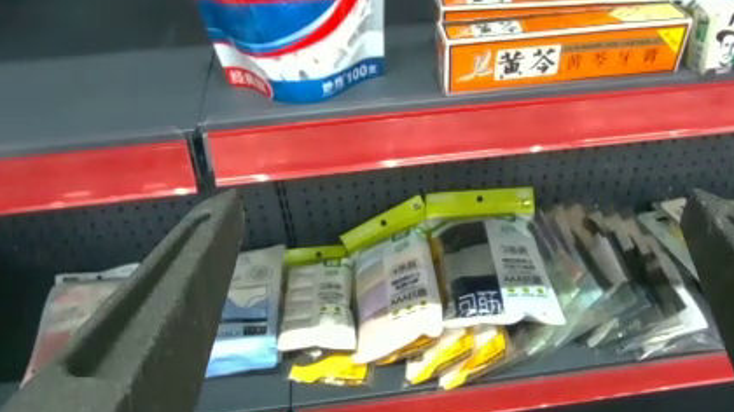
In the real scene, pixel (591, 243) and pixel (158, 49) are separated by 618 millimetres, point to point.
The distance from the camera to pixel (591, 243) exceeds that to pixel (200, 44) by 285 millimetres.
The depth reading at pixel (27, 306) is 870 millimetres.
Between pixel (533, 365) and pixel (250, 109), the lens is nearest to pixel (250, 109).
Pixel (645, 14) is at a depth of 421 millimetres.
